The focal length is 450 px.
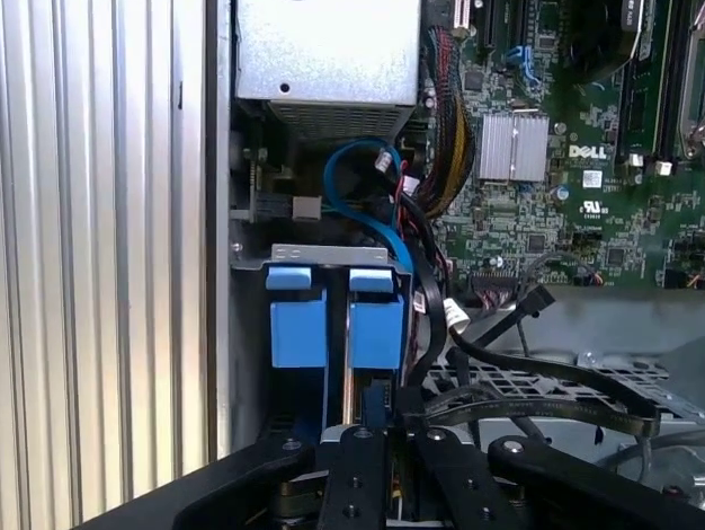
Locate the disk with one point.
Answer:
(300, 335)

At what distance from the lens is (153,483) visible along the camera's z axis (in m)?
0.341

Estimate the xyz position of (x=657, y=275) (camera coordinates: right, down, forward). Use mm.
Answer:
(217, 8, 313)

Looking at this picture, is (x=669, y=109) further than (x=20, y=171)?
No

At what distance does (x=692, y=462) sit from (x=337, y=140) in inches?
8.49

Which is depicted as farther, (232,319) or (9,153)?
(9,153)

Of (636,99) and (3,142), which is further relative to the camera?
(3,142)

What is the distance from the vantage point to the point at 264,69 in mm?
151

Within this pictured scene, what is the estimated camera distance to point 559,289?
32.3 cm

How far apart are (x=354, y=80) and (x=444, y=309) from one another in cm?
10.9

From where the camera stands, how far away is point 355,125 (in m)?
0.189

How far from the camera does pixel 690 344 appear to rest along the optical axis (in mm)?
270

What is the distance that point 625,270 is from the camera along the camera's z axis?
312mm

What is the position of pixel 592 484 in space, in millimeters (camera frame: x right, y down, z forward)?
(48, 44, 88)

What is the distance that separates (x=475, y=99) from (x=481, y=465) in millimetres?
253

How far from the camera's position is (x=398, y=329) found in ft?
0.566

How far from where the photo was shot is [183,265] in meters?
0.323

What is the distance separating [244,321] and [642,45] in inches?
11.53
